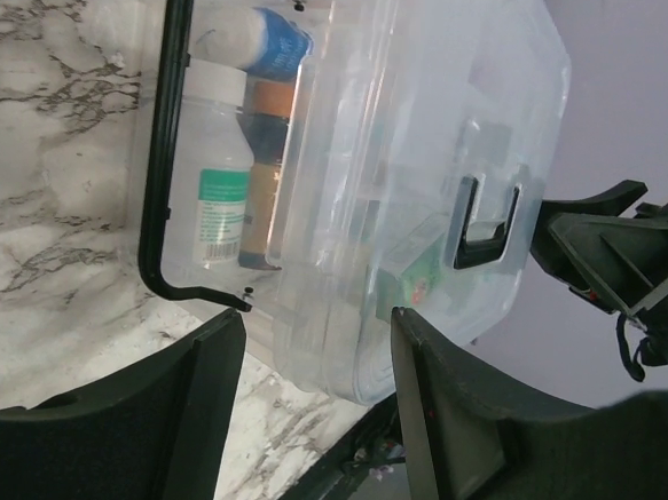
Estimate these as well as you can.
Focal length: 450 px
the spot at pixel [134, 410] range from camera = 0.070 m
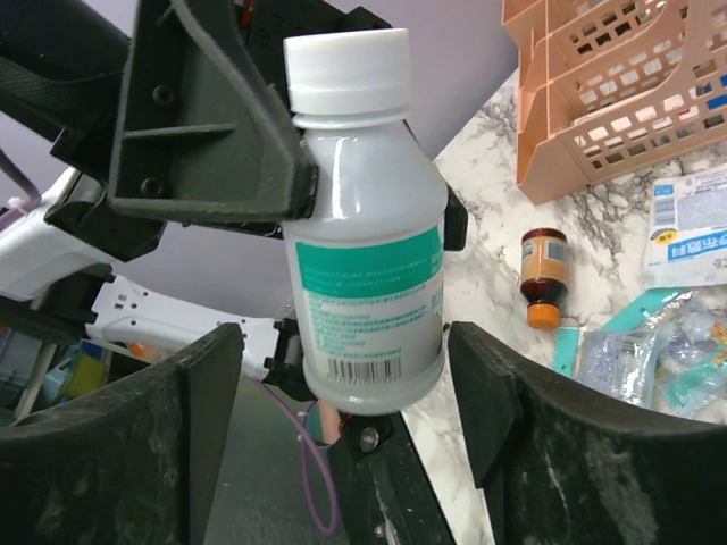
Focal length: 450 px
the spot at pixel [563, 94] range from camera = 0.481 m
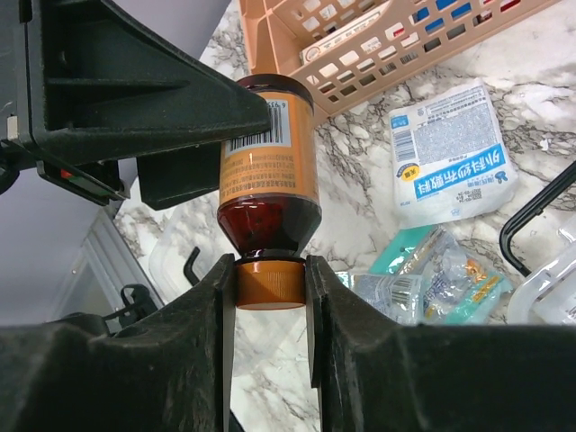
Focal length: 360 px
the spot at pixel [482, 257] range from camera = 0.283 m
